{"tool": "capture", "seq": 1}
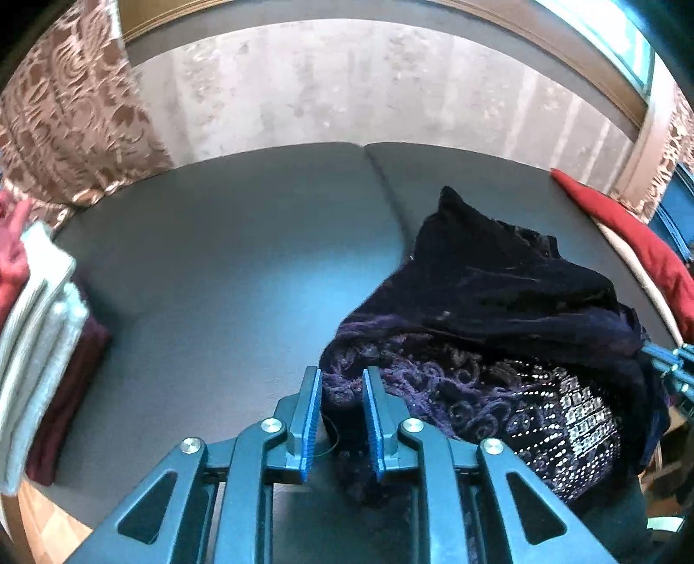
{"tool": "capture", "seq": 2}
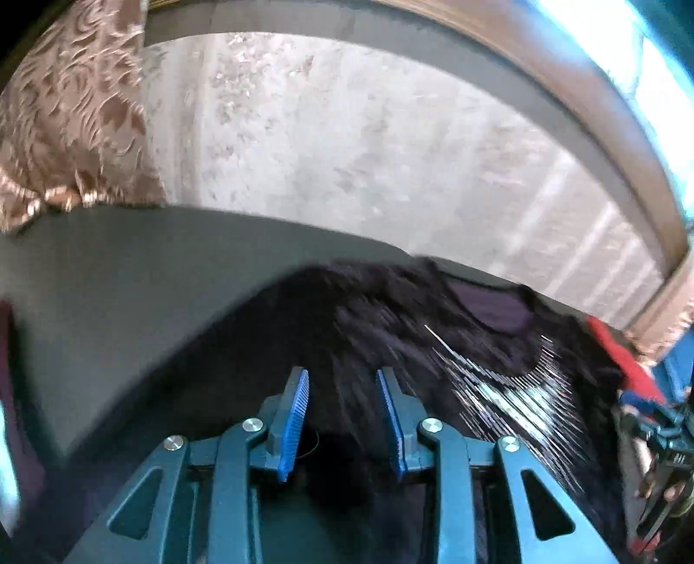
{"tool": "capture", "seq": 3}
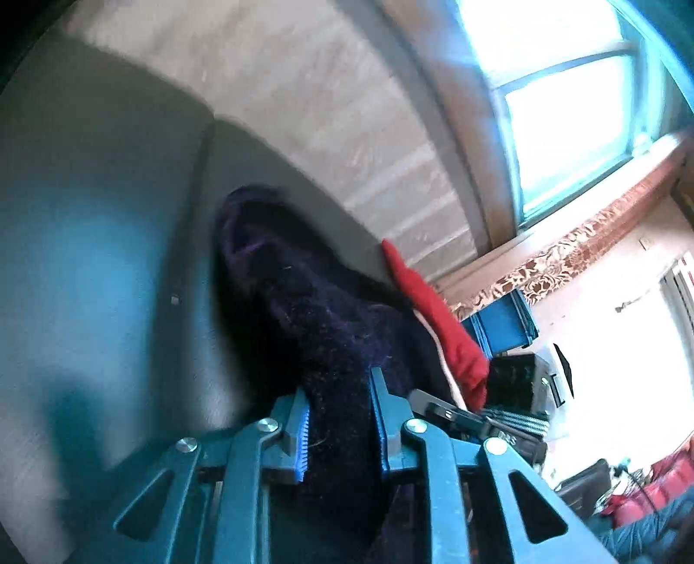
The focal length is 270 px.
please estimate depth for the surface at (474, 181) 59.3 centimeters
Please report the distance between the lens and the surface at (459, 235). 77.8 centimeters
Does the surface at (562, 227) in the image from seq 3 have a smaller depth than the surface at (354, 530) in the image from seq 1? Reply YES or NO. NO
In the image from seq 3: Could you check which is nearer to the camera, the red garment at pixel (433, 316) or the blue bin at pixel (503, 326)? The red garment
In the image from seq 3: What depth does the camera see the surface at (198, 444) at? 6.7 centimeters
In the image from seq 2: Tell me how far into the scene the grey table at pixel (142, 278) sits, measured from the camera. 19.4 centimeters
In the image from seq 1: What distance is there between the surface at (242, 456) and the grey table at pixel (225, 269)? 20.9 centimeters
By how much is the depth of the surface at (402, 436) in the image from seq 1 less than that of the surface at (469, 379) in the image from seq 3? 43.6 centimeters
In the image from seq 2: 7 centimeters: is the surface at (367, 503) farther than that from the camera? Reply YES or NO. YES
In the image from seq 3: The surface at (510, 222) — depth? 78.6 centimeters
